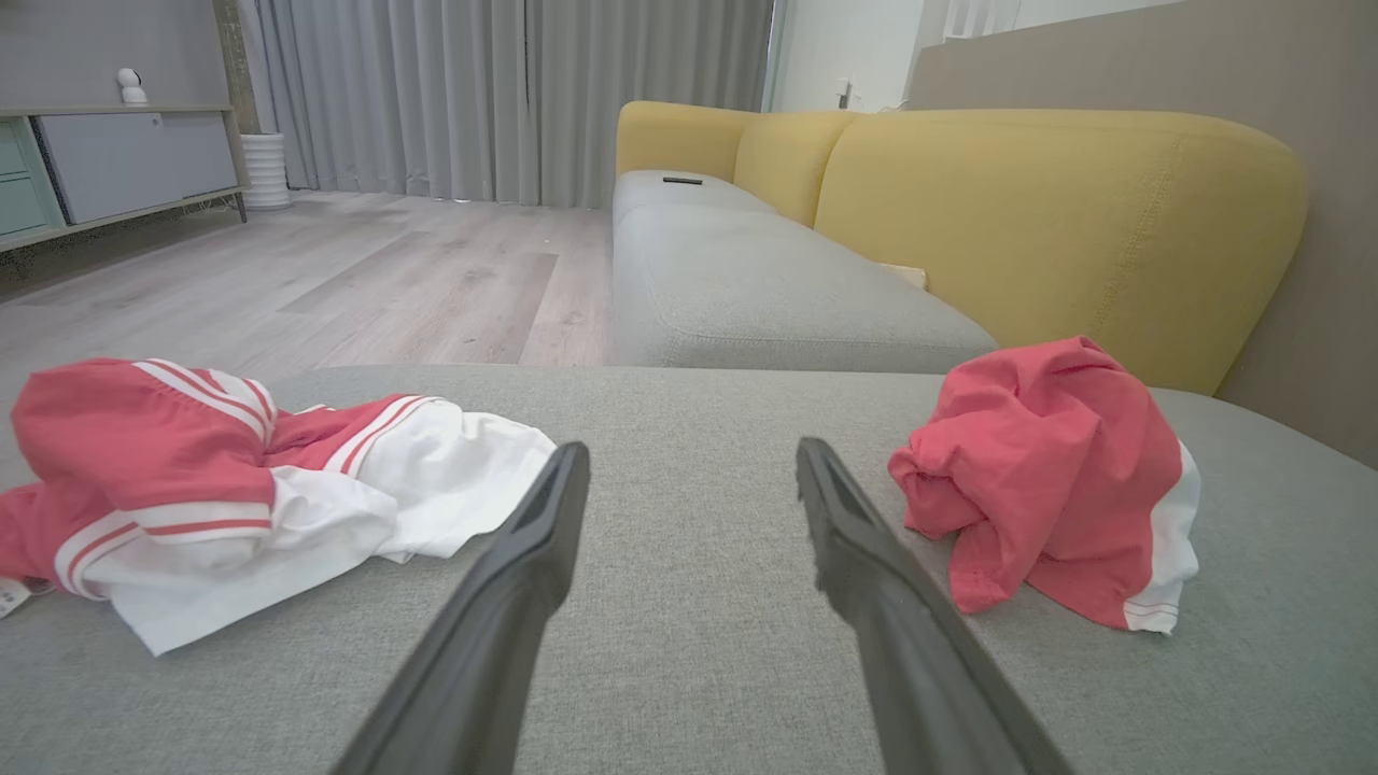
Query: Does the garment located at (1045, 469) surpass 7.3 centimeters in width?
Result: Yes.
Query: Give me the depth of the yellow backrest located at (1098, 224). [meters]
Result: 0.699 meters.
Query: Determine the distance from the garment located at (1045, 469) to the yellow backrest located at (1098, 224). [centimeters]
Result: 67.5 centimeters.
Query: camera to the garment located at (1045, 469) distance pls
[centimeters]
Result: 23.4 centimeters.
